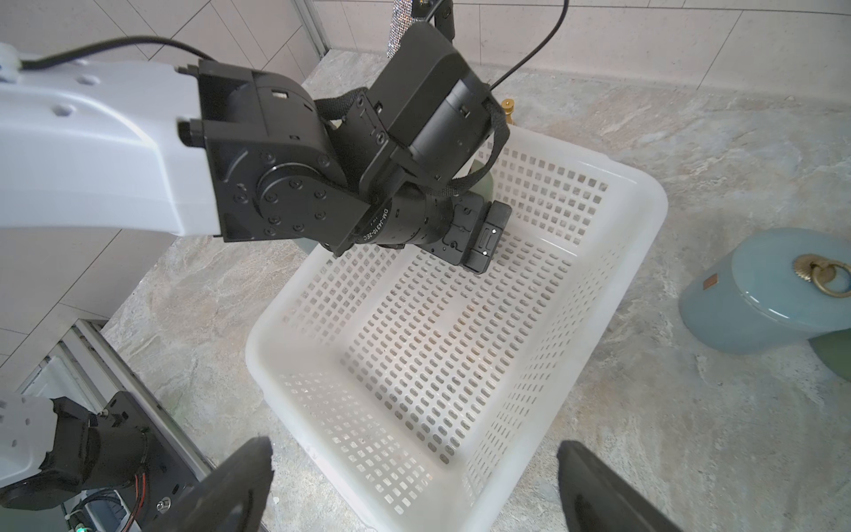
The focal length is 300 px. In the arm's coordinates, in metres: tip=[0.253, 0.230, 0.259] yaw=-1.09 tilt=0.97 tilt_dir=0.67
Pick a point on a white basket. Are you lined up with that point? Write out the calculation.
White basket: pixel (415, 364)
Where the gripper would land if lowered straight down: (476, 447)
Error right in the picture ≈ -0.066 m
Error up in the picture ≈ 0.081 m
Picture right, in the arm's axes = (cos(yaw), sin(yaw)) = (cos(-1.09), sin(-1.09)) = (0.462, -0.887)
Picture up, in the arm's axes = (-sin(yaw), cos(yaw)) = (0.887, 0.462)
Move = error right × picture right + error up × picture up = -0.066 × (0.462, -0.887) + 0.081 × (0.887, 0.462) = (0.041, 0.096) m
New position = tip + move = (0.253, 0.230) + (0.041, 0.096) = (0.294, 0.326) m
Length of the move = √(0.041² + 0.096²) = 0.104 m
Lined up (within 0.02 m)? 0.104 ≥ 0.02, so no
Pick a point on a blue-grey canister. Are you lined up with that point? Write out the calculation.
Blue-grey canister: pixel (751, 307)
Where the gripper would land if lowered straight down: (476, 447)
Error right in the picture ≈ 0.225 m
Error up in the picture ≈ 0.094 m
Picture right, in the arm's axes = (cos(yaw), sin(yaw)) = (cos(-1.09), sin(-1.09)) = (0.462, -0.887)
Picture up, in the arm's axes = (-sin(yaw), cos(yaw)) = (0.887, 0.462)
Move = error right × picture right + error up × picture up = 0.225 × (0.462, -0.887) + 0.094 × (0.887, 0.462) = (0.187, -0.156) m
New position = tip + move = (0.253, 0.230) + (0.187, -0.156) = (0.440, 0.074) m
Length of the move = √(0.187² + (-0.156)²) = 0.244 m
Lined up (within 0.02 m)? 0.244 ≥ 0.02, so no
